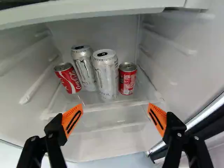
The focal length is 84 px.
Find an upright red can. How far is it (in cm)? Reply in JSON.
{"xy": [127, 79], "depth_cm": 25.7}
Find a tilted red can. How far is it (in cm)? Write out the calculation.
Position in the image: (67, 78)
Opposite edges: (61, 63), (74, 93)
Span in the image = √((74 − 61)² + (93 − 63)²) = 33 px
Real span ≈ 11.2 cm
Depth = focal length × real span / span in the image = 84 × 11.2 / 33 = 28.5 cm
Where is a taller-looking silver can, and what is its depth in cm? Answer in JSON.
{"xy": [105, 75], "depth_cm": 20.8}
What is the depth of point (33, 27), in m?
0.25
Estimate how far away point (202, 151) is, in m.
0.09
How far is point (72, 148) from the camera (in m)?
0.42
